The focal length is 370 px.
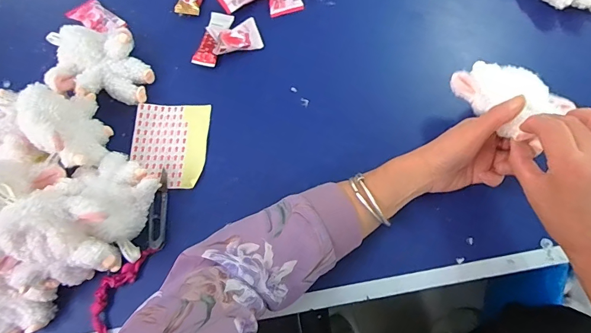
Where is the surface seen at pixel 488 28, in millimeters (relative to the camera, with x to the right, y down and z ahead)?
(283, -203, 542)

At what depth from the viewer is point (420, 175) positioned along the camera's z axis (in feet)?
1.326

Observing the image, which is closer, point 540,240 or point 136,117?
point 540,240

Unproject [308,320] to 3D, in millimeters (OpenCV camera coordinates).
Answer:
(21, 241, 577)

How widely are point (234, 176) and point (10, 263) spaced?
0.252 meters

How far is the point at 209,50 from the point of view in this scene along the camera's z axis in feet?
1.753

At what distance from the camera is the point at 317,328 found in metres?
0.590

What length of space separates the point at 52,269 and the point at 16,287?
3.9cm

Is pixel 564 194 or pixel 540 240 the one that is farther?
pixel 540 240

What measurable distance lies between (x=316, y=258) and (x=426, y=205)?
0.509 feet

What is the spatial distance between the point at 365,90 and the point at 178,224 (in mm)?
310

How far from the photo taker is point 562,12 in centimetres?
53.3

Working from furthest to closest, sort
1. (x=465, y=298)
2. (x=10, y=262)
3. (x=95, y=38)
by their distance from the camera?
(x=465, y=298) → (x=95, y=38) → (x=10, y=262)

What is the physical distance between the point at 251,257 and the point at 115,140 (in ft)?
0.893

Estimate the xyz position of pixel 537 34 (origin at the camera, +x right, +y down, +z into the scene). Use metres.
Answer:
(0.345, -0.188, 0.526)

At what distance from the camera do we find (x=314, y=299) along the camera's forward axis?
410 millimetres

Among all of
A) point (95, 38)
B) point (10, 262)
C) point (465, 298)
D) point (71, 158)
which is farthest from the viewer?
point (465, 298)

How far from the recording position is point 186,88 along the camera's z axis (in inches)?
20.78

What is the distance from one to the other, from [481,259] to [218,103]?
0.386 meters

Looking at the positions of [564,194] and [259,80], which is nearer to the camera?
[564,194]

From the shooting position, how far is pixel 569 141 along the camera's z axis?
313mm

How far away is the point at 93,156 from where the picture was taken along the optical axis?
46.1 cm

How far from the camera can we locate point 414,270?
0.421 m
